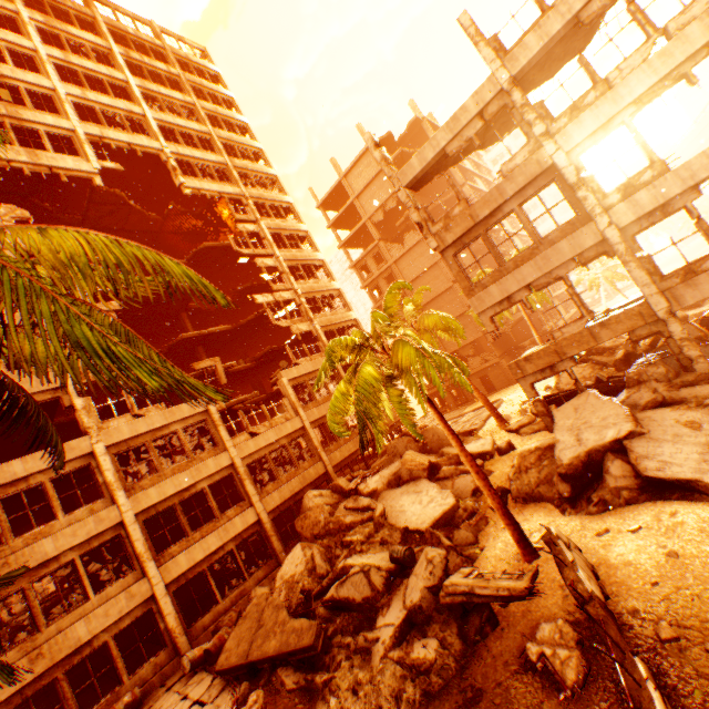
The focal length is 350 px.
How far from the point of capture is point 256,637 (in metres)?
10.6

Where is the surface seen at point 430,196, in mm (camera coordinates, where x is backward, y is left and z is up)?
(-45344, -9706, 20192)

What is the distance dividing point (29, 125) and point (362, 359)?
22584mm

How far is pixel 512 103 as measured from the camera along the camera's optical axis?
12148 mm

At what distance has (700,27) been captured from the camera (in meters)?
9.23

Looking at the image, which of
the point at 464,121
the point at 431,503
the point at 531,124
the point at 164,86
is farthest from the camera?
the point at 164,86

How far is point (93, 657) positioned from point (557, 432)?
25235 millimetres

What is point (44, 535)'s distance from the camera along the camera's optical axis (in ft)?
40.7

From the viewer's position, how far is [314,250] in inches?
1209

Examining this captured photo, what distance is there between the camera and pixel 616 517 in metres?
8.88

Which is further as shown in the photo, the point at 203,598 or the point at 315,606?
the point at 203,598

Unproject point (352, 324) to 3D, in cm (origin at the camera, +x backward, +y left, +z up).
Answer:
(-2967, 14, 255)

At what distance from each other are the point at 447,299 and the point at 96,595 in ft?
117

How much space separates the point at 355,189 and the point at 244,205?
1949 centimetres

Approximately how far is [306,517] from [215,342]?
16.8 meters

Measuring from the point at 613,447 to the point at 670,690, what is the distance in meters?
5.90

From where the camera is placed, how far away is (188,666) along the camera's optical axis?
11938mm

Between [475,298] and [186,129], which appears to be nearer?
[475,298]

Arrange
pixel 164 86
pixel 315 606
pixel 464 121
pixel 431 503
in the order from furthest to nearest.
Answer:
1. pixel 164 86
2. pixel 431 503
3. pixel 464 121
4. pixel 315 606

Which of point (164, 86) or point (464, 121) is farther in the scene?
point (164, 86)

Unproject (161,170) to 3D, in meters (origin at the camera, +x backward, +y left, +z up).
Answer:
(-25.89, 14.12, 13.47)

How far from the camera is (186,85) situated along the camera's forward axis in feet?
95.4

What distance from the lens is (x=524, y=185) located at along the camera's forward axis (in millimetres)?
12383
